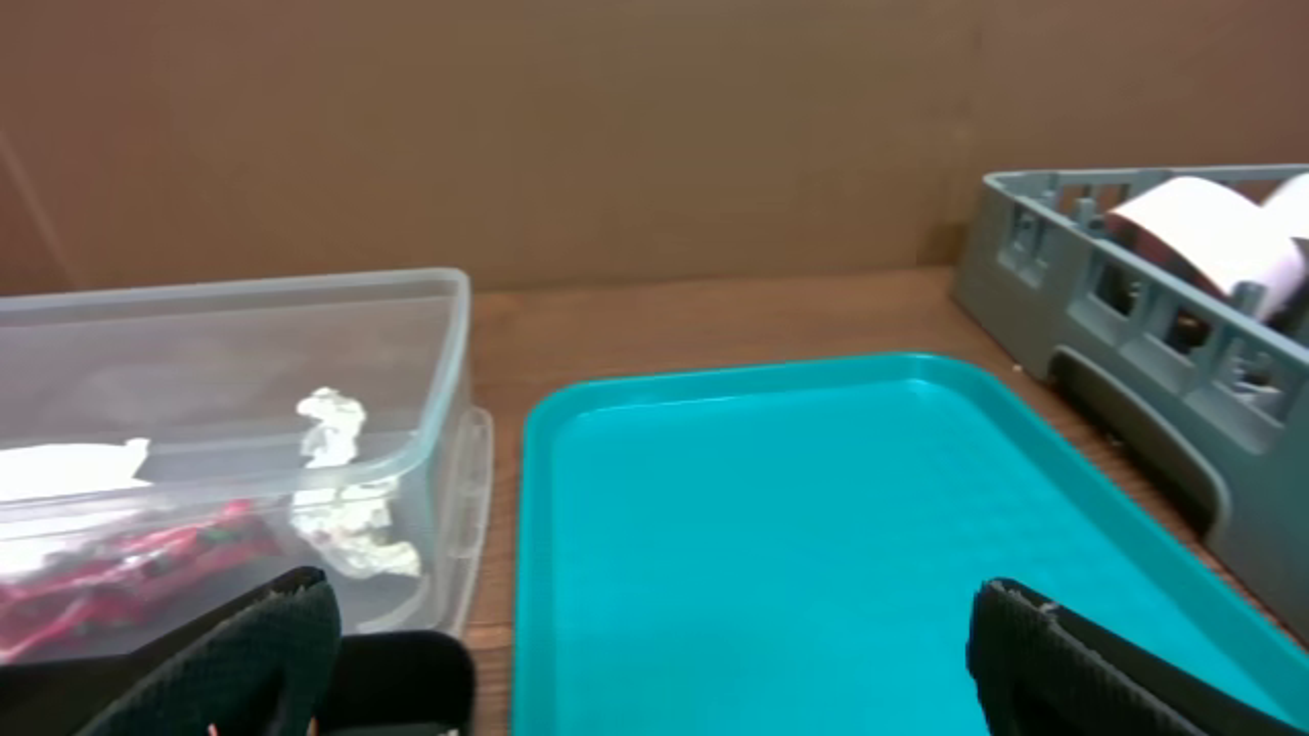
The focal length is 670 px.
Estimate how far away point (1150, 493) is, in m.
0.359
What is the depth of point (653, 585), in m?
0.309
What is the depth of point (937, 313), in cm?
55.5
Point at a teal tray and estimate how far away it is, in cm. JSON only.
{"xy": [780, 510], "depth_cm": 35.0}
